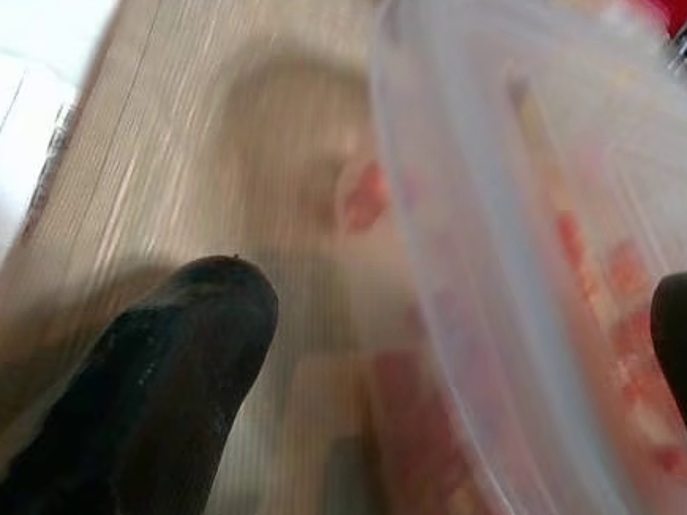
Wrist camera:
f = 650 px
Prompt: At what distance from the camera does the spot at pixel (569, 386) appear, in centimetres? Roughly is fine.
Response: 9cm

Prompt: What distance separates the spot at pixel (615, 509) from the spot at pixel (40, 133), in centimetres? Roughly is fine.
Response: 12cm

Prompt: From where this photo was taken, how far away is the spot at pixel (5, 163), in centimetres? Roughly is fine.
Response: 12cm

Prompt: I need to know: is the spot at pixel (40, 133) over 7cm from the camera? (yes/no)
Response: Yes

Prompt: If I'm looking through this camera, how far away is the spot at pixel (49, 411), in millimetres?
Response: 65mm

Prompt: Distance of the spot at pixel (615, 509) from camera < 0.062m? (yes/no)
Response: No

